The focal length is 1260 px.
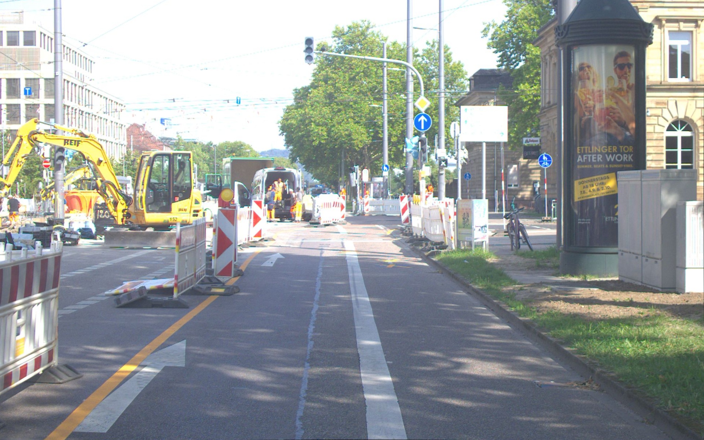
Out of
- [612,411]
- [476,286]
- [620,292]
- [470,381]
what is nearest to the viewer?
[612,411]

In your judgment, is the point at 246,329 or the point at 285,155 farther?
the point at 285,155

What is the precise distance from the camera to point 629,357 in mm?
10922

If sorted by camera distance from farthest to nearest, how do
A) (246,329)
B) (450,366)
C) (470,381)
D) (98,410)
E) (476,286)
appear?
(476,286) > (246,329) > (450,366) > (470,381) > (98,410)

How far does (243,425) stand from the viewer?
8.46 metres

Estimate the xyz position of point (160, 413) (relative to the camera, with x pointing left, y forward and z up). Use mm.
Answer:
(1340, 8868, -1386)

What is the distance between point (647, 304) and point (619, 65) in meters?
6.66

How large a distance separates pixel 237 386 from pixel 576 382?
3.01 m

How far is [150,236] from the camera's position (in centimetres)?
3197

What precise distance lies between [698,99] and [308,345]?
4513cm

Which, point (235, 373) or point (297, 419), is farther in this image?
point (235, 373)

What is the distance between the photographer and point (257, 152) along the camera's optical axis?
73.9 m

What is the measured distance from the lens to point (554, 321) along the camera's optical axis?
14.5 m

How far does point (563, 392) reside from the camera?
33.8 ft

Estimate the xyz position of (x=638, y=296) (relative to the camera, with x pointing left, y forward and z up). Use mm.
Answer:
(-3858, 16785, -1078)

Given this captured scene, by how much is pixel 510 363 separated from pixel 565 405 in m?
2.31

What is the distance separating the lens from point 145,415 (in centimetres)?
864

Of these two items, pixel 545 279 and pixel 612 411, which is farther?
pixel 545 279

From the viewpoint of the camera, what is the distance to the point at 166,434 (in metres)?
8.07

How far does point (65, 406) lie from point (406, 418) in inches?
95.6

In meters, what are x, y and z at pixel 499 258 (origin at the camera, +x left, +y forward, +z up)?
(-3.11, 26.10, -0.88)

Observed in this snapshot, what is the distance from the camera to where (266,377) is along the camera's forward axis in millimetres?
10661

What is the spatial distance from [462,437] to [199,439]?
1.68 meters
